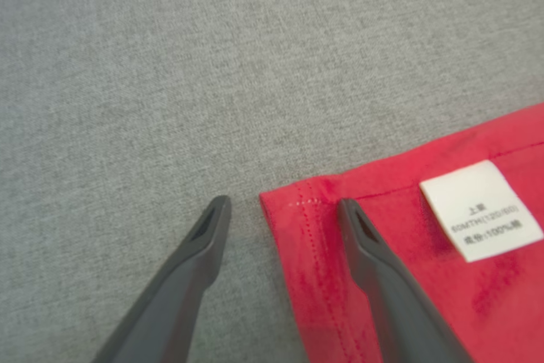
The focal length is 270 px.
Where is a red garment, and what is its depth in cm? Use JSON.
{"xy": [535, 303], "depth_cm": 9.8}
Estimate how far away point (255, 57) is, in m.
0.114
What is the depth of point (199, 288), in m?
0.074
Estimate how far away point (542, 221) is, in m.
0.102
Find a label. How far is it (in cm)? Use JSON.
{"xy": [490, 226], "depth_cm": 8.9}
